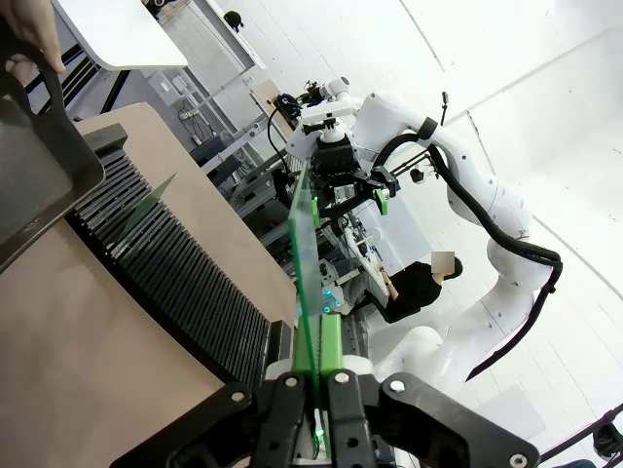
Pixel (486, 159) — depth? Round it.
I'd say 3.9 m.

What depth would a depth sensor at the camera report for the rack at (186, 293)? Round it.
Around 0.5 m.

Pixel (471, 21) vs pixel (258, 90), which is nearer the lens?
Pixel (258, 90), by the look of it.

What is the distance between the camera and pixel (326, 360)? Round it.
That's 0.1 m.

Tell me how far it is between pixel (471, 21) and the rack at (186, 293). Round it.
I get 4.2 m.

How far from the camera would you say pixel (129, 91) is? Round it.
About 2.4 m.

